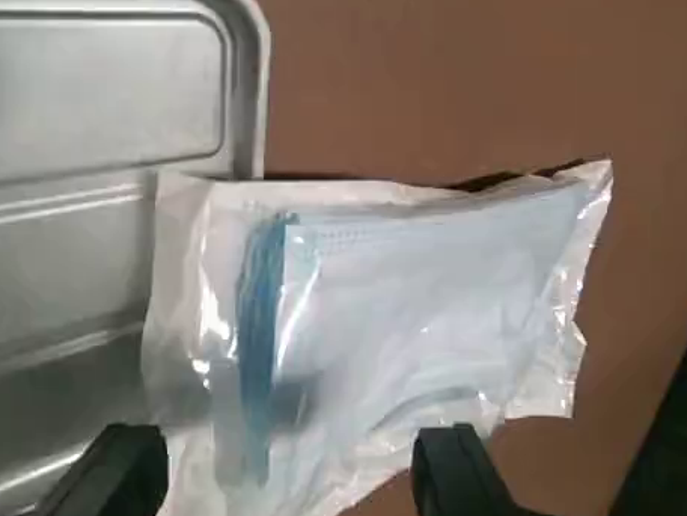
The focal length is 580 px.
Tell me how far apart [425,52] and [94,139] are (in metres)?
0.12

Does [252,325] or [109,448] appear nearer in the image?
[109,448]

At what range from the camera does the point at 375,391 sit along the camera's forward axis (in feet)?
0.70

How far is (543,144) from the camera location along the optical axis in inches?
10.82

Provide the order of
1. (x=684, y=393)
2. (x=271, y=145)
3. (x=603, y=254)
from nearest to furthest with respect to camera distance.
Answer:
(x=271, y=145) → (x=603, y=254) → (x=684, y=393)

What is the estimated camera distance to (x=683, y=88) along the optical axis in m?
0.35

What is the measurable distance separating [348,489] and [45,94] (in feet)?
0.56

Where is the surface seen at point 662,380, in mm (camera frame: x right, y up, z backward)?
(340, -131, -628)

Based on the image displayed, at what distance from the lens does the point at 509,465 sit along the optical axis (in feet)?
1.44

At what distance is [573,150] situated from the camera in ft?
0.97

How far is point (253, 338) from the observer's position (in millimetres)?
168

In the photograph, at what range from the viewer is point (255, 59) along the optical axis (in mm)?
154

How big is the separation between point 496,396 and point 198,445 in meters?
0.15

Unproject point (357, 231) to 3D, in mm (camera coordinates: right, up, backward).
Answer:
(4, 8, -174)

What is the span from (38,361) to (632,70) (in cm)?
29.8

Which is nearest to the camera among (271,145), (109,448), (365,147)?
(109,448)

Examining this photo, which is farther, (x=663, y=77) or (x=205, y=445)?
(x=663, y=77)

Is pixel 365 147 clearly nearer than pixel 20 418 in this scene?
No

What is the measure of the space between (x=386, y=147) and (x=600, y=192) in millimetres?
134

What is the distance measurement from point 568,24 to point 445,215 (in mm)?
115

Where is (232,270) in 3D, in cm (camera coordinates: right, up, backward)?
(-3.1, -0.4, -16.3)

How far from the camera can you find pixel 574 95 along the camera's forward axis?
0.902 feet

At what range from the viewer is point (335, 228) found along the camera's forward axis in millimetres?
168
